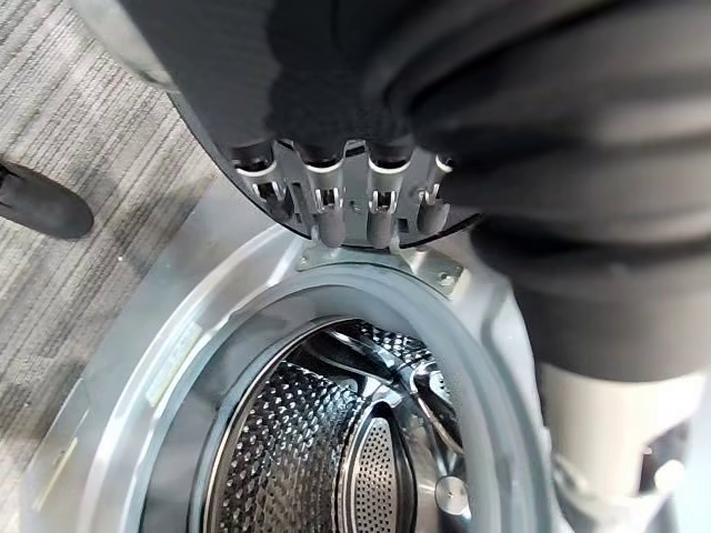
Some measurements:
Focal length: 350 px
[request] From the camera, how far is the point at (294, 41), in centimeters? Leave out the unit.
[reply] 6.4
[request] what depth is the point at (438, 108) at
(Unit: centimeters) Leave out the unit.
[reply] 6.1
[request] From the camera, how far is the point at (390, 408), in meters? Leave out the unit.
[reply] 0.705
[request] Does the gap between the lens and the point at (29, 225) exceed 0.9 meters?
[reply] No
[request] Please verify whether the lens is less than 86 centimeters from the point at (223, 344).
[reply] Yes
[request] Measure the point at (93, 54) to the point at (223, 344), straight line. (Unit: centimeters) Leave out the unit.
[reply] 43.4
